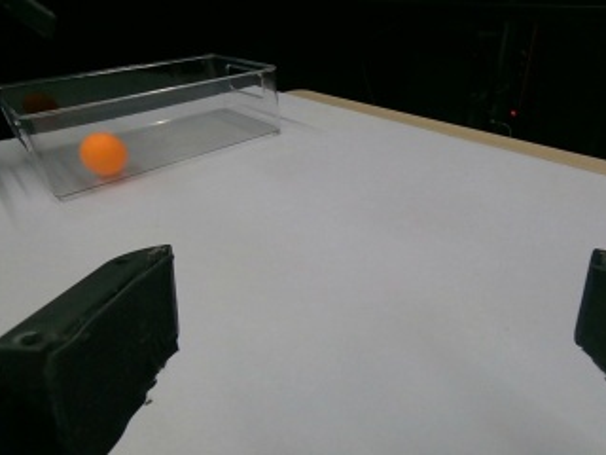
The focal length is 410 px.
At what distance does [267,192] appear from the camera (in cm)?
37.6

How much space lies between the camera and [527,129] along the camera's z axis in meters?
1.51

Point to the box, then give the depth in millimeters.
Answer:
(169, 90), 394 millimeters

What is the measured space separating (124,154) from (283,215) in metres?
0.17

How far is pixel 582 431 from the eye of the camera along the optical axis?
0.536 ft

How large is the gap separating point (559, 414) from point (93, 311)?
0.628 ft

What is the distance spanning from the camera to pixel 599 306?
0.08m

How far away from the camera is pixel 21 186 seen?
42.2cm

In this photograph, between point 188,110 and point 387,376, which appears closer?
point 387,376

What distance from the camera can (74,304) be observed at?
0.224 feet

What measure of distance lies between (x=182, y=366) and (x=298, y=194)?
0.629 feet

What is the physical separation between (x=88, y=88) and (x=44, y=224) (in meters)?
0.22

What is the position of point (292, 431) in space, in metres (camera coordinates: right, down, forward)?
(-0.004, 0.088, 0.178)

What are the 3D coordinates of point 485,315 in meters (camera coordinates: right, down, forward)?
(0.103, 0.050, 0.224)

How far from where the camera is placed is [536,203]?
324 mm

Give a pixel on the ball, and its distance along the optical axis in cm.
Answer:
[106, 154], 39.1 cm

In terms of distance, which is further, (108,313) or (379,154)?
(379,154)

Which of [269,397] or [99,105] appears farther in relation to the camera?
[99,105]

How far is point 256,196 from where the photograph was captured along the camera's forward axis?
1.214 feet
